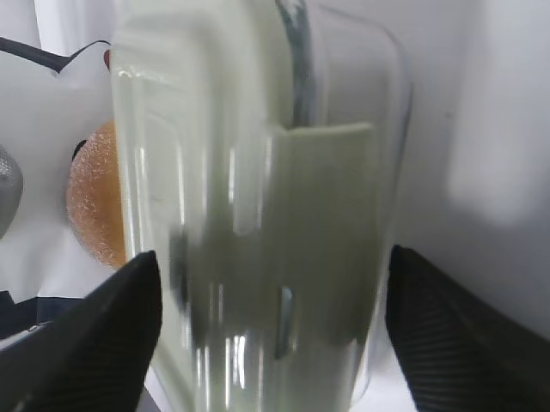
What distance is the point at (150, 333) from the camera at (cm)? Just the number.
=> 11.1
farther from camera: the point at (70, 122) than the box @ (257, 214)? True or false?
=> True
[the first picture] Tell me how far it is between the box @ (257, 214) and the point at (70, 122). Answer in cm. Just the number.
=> 28.1
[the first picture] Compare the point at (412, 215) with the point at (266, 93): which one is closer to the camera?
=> point at (266, 93)
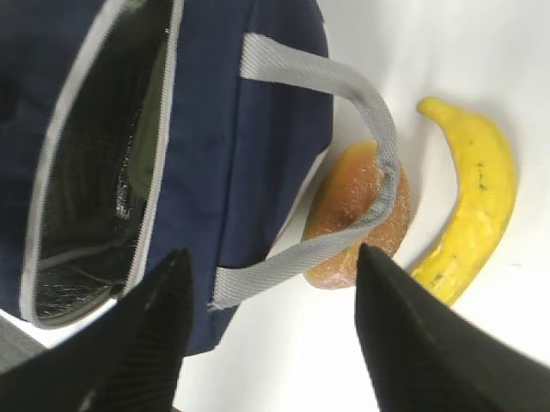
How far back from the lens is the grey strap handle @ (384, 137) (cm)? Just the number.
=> 25.1
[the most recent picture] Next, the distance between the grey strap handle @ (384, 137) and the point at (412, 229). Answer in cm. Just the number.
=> 12.4
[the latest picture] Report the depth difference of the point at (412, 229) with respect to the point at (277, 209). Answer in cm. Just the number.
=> 12.0
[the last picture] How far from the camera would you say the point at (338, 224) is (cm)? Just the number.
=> 30.7
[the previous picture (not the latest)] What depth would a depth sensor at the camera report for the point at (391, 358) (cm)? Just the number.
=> 14.0
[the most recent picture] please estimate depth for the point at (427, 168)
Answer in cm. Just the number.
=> 34.2
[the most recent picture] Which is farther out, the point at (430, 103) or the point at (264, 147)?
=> point at (430, 103)
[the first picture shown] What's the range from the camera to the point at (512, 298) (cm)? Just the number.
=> 10.1
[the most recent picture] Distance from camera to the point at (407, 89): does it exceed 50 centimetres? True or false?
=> False
